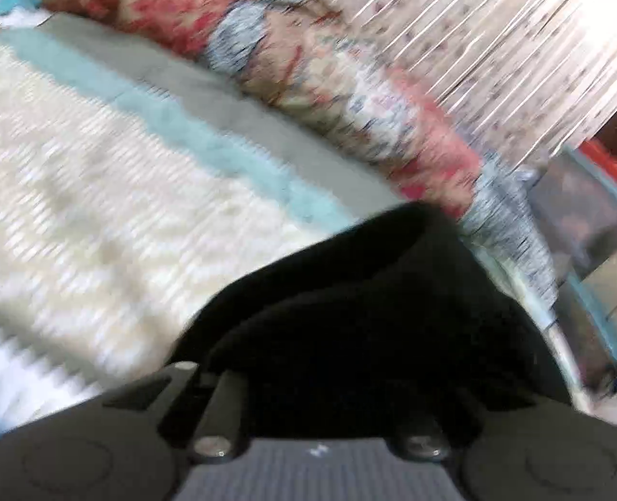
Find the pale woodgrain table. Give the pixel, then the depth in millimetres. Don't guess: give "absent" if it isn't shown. absent
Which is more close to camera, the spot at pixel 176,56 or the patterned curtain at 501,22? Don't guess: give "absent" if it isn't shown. The spot at pixel 176,56
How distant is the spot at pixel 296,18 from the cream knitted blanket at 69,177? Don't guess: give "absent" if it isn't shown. 692 millimeters
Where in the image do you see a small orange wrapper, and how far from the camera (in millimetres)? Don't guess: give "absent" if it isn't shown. absent
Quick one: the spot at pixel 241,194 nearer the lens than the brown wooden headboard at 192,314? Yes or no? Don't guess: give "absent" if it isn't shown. absent
